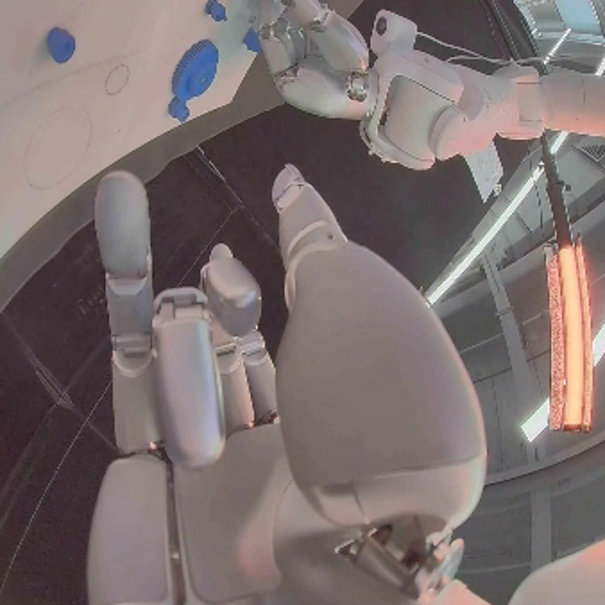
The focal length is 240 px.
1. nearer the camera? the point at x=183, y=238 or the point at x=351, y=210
The point at x=183, y=238
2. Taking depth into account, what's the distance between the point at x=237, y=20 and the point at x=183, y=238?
731 mm
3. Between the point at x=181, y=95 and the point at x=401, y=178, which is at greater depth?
The point at x=401, y=178
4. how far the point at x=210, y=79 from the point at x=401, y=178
985 mm
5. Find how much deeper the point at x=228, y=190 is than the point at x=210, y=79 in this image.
793 mm
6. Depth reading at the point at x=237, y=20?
191 mm
